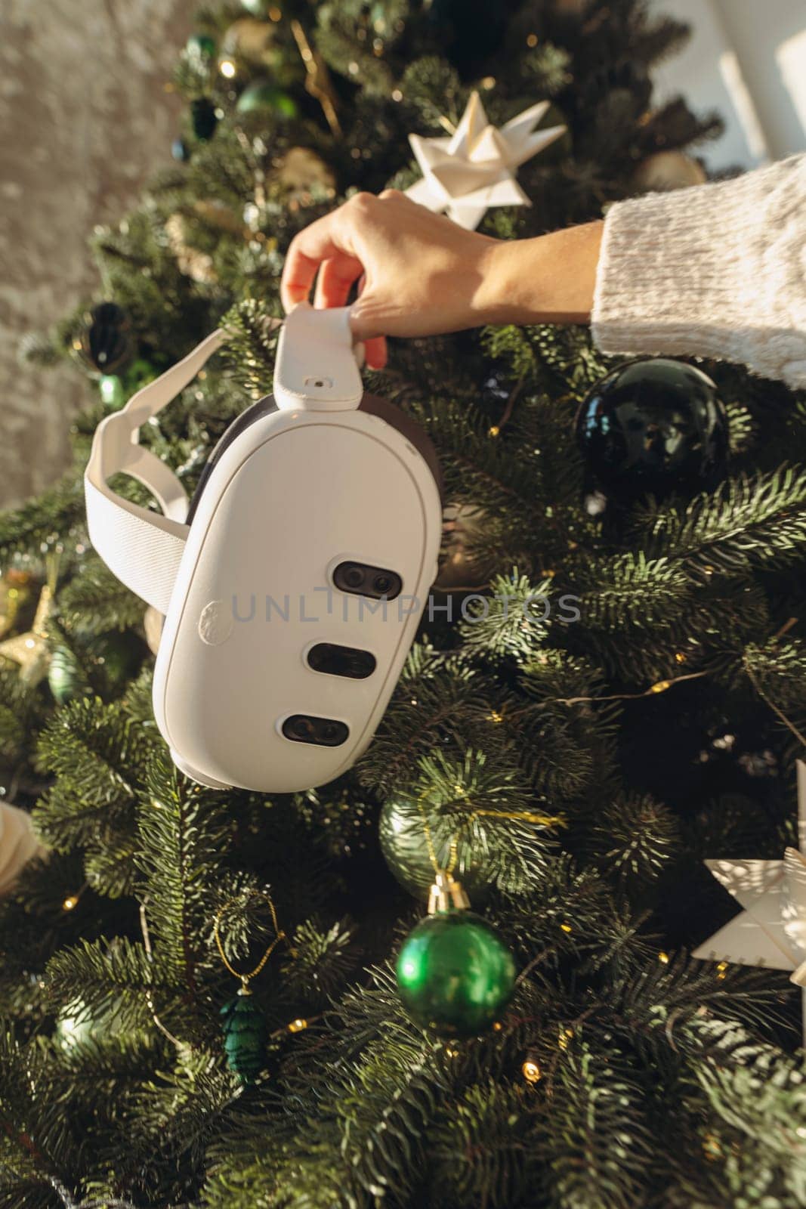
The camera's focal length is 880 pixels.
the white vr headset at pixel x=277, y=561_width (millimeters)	156
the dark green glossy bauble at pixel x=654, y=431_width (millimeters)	78
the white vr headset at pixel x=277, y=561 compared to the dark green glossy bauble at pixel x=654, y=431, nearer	white vr headset
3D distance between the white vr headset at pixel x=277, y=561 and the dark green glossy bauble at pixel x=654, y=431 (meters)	0.206
